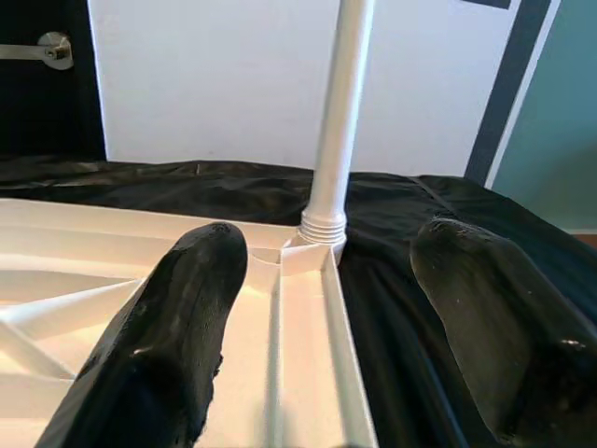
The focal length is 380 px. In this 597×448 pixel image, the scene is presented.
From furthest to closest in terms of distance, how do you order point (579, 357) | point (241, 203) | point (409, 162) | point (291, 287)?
point (409, 162) > point (241, 203) > point (291, 287) > point (579, 357)

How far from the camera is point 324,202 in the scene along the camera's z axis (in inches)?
15.99

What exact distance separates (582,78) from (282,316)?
988mm

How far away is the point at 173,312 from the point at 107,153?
740 millimetres

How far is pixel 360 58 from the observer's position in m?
0.347

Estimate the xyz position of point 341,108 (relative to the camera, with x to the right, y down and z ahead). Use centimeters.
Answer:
(4.0, -11.3, 37.0)

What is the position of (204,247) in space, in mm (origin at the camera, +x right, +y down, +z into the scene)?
(-21, 5, 82)

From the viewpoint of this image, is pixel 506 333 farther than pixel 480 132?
No

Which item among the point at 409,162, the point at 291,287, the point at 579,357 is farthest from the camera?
the point at 409,162

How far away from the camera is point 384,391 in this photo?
10.55 inches

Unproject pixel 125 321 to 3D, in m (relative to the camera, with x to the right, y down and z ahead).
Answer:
(-0.029, 0.016, 0.062)

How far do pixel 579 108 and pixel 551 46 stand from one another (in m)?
0.182

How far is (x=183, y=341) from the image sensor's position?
0.199ft

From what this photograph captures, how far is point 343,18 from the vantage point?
341mm

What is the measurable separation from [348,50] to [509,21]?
642 mm

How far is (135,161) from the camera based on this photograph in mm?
718

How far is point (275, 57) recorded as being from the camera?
70.1 centimetres

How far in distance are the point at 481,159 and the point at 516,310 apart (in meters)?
0.938

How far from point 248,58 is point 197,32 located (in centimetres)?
9.7

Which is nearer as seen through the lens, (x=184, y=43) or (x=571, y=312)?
(x=571, y=312)

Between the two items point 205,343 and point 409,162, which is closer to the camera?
point 205,343

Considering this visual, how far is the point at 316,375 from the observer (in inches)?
10.32

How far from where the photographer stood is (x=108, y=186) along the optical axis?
0.499 m
